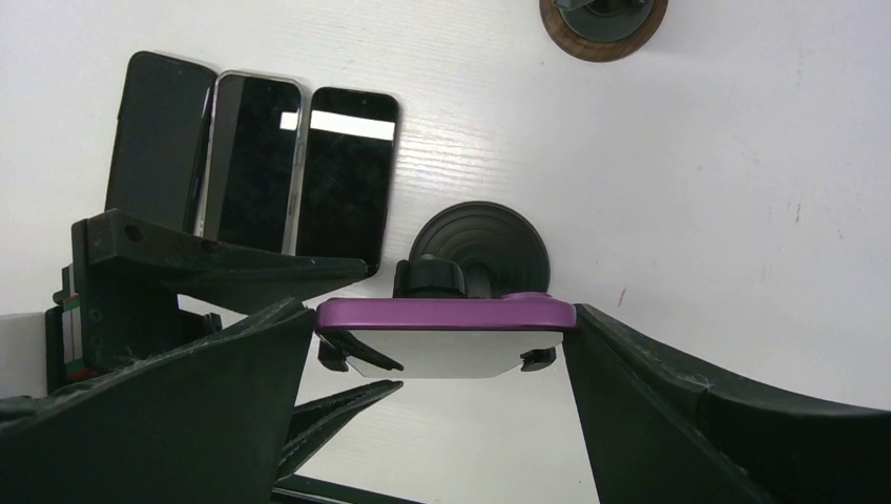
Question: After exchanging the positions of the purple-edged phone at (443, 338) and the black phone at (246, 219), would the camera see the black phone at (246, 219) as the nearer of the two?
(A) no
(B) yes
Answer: B

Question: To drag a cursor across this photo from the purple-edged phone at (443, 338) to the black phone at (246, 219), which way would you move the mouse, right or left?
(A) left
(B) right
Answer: A

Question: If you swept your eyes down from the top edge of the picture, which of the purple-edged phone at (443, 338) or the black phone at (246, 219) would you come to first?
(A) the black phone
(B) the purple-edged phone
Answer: A

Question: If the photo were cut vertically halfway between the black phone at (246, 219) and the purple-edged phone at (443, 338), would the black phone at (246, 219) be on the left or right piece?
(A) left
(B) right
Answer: A

